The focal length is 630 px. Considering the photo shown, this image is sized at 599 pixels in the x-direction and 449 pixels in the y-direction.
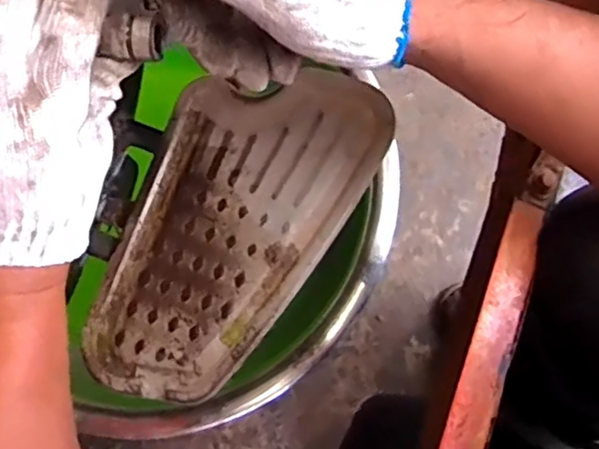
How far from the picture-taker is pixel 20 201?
270 millimetres

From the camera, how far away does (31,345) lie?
0.291 metres

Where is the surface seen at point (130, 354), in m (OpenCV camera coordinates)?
(-0.141, 0.109, 0.520)

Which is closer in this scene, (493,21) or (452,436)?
(493,21)

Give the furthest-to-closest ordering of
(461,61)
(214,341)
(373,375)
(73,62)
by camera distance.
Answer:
1. (373,375)
2. (214,341)
3. (461,61)
4. (73,62)

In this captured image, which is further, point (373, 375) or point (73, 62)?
point (373, 375)

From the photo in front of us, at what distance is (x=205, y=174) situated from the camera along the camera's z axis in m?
0.536

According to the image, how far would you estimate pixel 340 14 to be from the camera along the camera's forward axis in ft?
0.881

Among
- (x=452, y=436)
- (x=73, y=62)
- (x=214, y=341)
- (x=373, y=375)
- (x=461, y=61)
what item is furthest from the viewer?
(x=373, y=375)

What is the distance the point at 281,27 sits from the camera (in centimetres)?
27.3

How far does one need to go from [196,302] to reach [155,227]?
2.97 inches

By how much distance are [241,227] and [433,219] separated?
0.414 m

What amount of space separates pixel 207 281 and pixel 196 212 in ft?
0.199

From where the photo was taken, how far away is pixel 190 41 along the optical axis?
31.8 centimetres

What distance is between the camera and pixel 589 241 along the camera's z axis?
387mm

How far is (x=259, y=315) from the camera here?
0.513 m

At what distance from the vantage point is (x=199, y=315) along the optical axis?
1.696ft

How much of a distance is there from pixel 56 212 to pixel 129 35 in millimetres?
88

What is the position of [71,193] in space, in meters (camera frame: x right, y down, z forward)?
(-0.105, -0.014, 0.284)

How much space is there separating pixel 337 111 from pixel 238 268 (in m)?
0.153

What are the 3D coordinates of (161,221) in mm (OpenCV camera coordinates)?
(-119, -2, 537)

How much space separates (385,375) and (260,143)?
422mm
